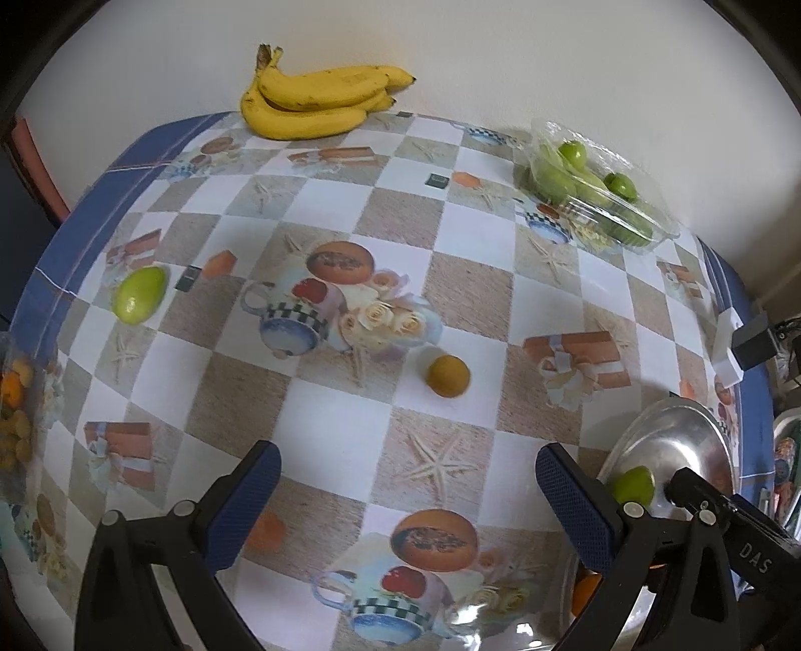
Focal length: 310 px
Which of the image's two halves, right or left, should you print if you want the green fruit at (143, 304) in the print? left
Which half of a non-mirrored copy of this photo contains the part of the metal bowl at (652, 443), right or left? right
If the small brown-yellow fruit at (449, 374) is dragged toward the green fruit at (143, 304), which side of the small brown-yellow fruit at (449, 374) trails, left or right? right
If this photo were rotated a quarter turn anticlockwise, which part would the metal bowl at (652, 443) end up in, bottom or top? top
